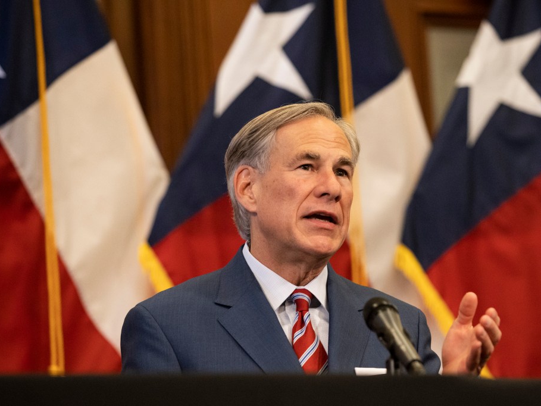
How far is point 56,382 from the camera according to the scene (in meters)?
1.82

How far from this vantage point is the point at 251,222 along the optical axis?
4340 millimetres

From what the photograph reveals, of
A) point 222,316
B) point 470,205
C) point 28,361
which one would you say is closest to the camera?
point 222,316

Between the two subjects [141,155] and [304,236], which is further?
[141,155]

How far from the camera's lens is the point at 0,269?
18.0 feet

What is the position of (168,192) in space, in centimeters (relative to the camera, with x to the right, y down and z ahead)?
(-41, -4, 590)

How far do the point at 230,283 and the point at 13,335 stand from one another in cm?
170

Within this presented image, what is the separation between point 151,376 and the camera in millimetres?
1881

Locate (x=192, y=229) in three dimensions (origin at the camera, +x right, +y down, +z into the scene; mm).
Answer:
(-315, 107, 5999)

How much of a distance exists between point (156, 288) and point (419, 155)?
1.57 metres

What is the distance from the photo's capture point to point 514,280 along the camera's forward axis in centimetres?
664

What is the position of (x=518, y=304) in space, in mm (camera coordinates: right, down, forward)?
(1104, 451, 6597)

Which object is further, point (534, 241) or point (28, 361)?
point (534, 241)

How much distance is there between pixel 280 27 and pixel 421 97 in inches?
62.2

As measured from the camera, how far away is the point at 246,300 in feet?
12.8

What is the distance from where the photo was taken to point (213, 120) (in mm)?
6061

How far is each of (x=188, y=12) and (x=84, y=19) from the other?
2.98ft

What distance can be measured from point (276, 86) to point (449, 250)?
104 centimetres

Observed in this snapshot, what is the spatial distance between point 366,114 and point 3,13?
172 cm

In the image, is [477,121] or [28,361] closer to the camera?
[28,361]

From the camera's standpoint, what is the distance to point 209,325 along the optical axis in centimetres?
377

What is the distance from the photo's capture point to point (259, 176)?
4.26 m

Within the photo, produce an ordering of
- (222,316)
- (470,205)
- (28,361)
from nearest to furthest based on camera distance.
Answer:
(222,316) < (28,361) < (470,205)
